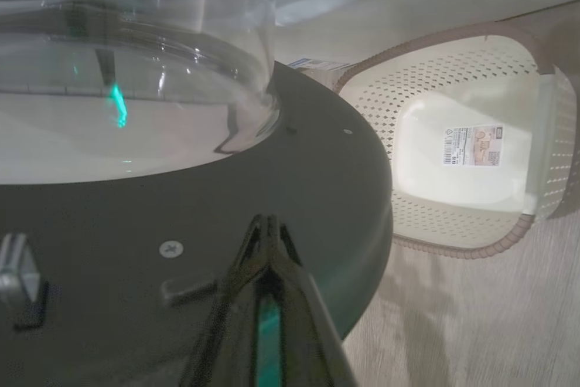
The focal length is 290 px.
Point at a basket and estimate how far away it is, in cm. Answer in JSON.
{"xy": [462, 95], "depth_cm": 43.9}
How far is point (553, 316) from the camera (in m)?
0.351
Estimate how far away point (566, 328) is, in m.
0.339
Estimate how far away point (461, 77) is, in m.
0.411
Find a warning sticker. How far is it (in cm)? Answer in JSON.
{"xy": [472, 144], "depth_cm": 43.1}
